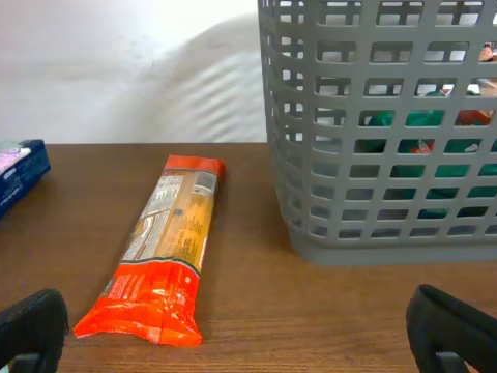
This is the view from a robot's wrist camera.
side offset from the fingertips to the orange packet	left by 78 mm
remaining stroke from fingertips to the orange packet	125 mm
